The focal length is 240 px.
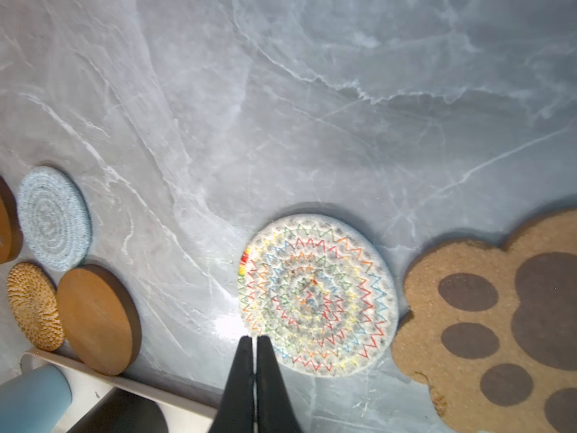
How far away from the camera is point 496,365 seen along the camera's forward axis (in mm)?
144

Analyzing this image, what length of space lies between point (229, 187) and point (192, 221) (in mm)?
42

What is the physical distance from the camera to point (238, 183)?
16.7 centimetres

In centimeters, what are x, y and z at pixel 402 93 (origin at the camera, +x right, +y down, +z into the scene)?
(5.9, -6.1, 13.5)

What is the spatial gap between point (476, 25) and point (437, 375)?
0.171 metres

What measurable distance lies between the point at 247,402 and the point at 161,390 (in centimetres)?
22.1

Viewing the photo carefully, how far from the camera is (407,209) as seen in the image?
14.5 cm

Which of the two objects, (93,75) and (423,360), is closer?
(423,360)

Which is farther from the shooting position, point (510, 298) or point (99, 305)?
point (99, 305)

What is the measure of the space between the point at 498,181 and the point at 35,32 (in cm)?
36.5

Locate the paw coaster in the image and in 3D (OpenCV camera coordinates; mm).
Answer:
[520, 322], at (113, 48, 137)

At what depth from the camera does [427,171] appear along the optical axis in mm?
139

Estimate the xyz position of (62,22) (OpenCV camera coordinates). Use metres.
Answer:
(-0.192, -0.155, 0.180)

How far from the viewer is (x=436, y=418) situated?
165 millimetres

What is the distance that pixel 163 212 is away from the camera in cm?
18.8

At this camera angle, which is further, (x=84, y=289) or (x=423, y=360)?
(x=84, y=289)

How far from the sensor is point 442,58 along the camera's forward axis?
0.128 meters

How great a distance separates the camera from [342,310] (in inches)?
6.26
